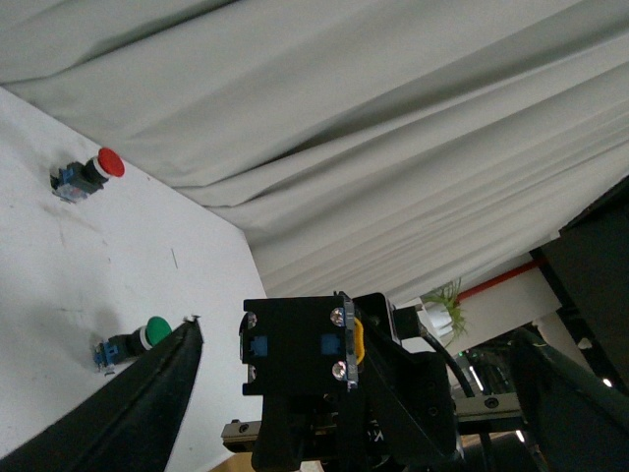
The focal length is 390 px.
(1) left or right to line up w/ the green button at pixel x=158, y=328?
Solution: Left
(2) What's the forward offset of the green button at pixel x=158, y=328 from the fingertips along the tool axis in centimeters?
Solution: Around 22.9 cm
